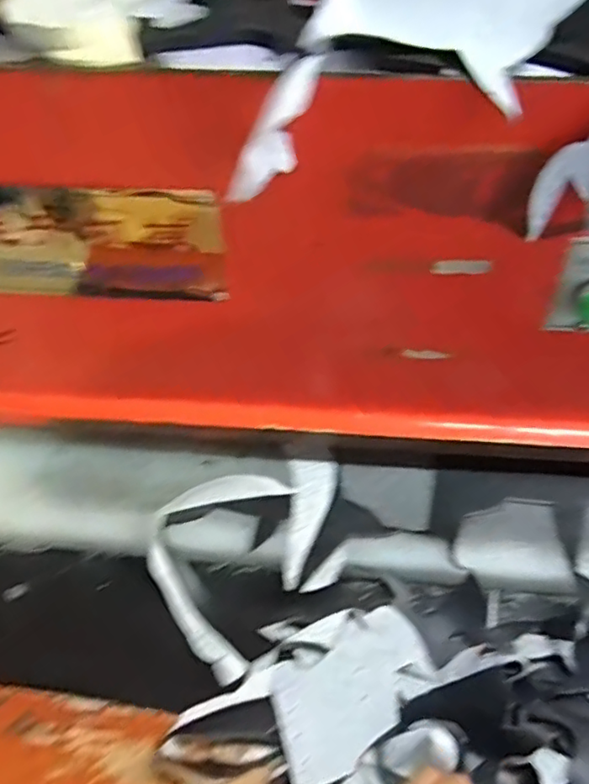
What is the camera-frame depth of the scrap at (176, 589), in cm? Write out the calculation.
Edges: (336, 464), (212, 671)
True span across the view ≈ 23.1 cm
Span in pixels = √((336 - 212)² + (671 - 464)²) = 241 px
Focal length ≈ 610 px
Distance = focal length · true span / span in pixels = 610 · 23.1 / 241 = 58.5 cm
